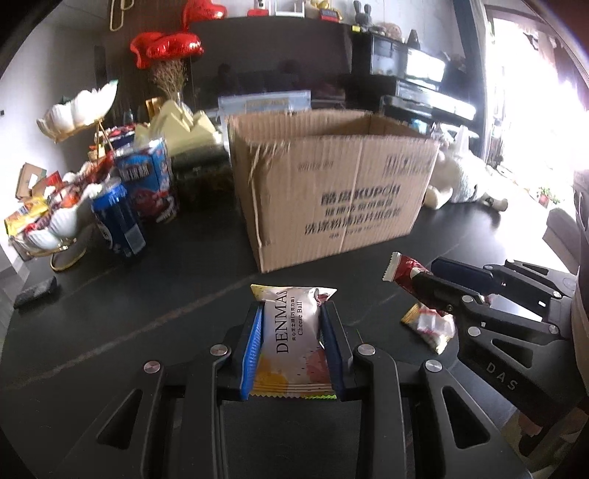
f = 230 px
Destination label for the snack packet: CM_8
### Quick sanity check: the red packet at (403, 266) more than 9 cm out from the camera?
Yes.

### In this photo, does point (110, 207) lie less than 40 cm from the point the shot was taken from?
Yes.

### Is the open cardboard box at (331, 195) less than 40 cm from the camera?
Yes.

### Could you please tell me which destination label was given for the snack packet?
The destination label for the snack packet is CM_8.

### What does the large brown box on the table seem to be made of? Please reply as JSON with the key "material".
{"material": "cardboard"}

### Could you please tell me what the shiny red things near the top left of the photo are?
Balloons

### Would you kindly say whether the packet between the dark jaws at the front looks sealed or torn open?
The packet looks sealed.

